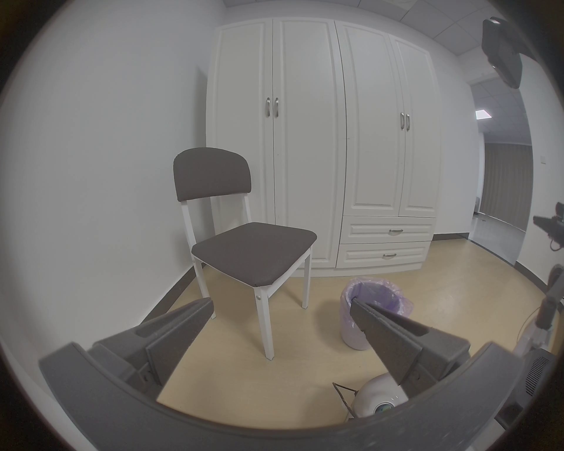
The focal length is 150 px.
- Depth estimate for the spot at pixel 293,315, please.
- Approx. 72 centimeters
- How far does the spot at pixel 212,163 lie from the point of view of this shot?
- Approx. 56 centimeters
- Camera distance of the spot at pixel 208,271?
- Approx. 108 centimeters
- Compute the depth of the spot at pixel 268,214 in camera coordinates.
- Approx. 89 centimeters
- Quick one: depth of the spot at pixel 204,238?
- Approx. 113 centimeters
